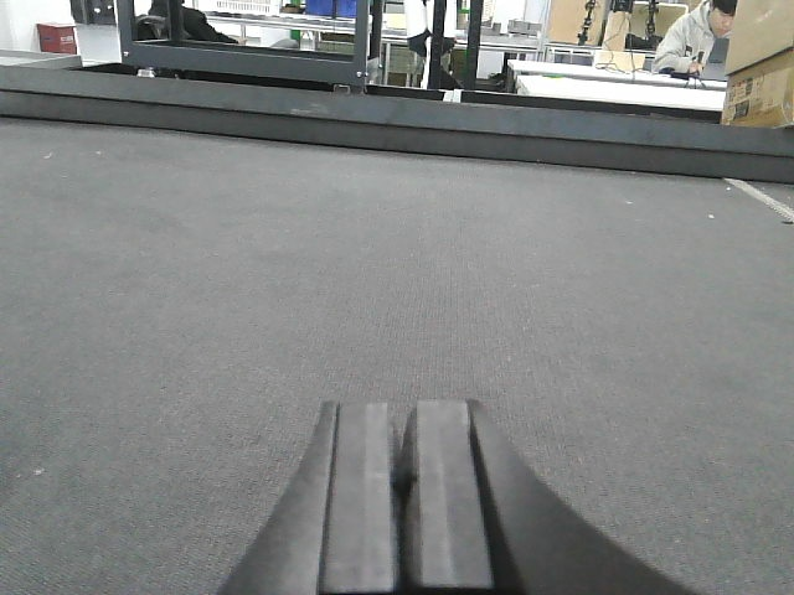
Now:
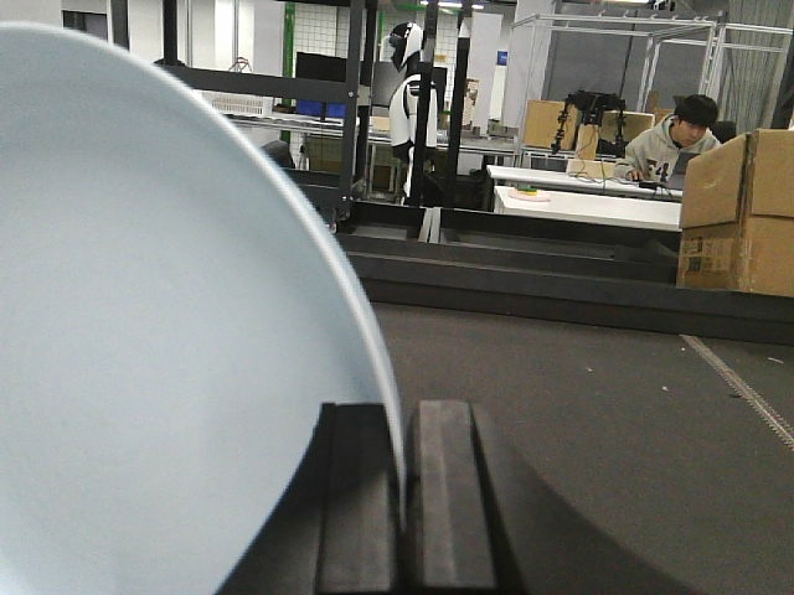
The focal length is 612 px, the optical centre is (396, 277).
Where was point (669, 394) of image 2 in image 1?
[716, 221]
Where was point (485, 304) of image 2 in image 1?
[513, 151]
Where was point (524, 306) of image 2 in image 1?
[555, 152]
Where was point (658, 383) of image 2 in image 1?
[703, 212]
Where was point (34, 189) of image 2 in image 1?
out of view
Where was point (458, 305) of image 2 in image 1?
[483, 154]
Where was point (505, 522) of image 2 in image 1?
on the gripper
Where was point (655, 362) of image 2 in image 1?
[700, 197]
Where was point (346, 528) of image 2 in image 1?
on the gripper
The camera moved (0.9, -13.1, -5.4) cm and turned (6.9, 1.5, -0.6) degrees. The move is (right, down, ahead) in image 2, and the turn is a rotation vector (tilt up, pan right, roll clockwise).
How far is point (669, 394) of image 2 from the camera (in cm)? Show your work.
Match in image 1: (716, 221)
Lens distortion: small
Corrected for the turn = (716, 221) rotated by (-6.9, -1.5, 0.6) degrees = (695, 298)
Disparity in y = 298 − 394 = -96 px
Pixels from centre = 298 − 277 = 21 px
Depth = (focal length × move down − pixels from centre × move ahead) ÷ disparity = (612 × (-13.1) − 21 × (-5.4)) ÷ (-96) = (-8017.2 − (-113.4)) ÷ (-96) = -7903.8 ÷ (-96) = 82.3 cm
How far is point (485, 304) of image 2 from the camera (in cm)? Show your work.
Match in image 1: (513, 151)
Lens distortion: small
Corrected for the turn = (513, 151) rotated by (-6.9, -1.5, 0.6) degrees = (496, 228)
Disparity in y = 228 − 304 = -76 px
Pixels from centre = 228 − 277 = -49 px
Depth = (focal length × move down − pixels from centre × move ahead) ÷ disparity = (612 × (-13.1) − (-49) × (-5.4)) ÷ (-76) = (-8017.2 − 264.6) ÷ (-76) = -8281.8 ÷ (-76) = 109.0 cm
